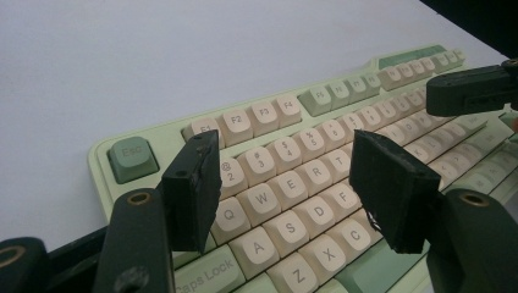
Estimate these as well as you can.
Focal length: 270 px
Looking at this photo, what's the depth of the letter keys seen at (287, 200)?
0.14 metres
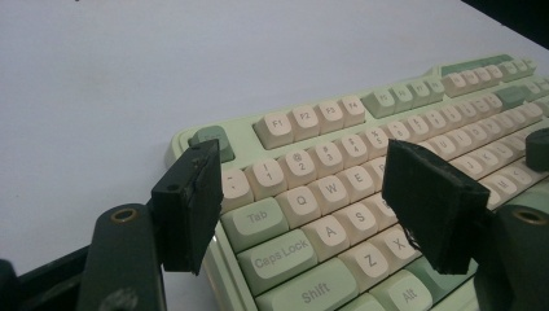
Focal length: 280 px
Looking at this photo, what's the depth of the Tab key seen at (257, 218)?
0.12 metres
